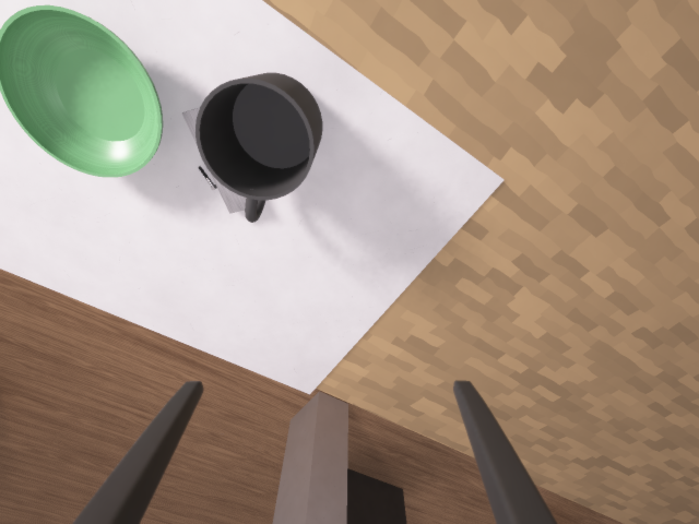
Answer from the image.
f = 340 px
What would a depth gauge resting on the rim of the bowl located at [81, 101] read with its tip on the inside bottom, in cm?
2.6

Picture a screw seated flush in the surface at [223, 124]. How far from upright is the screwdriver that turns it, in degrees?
90

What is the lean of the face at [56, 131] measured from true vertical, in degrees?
48

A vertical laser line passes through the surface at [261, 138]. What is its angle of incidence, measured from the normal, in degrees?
0

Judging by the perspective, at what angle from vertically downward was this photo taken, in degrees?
32

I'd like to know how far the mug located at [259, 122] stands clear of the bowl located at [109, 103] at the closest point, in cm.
4.8

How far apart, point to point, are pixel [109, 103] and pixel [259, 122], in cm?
13.4

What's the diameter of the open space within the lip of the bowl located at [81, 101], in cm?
12.4

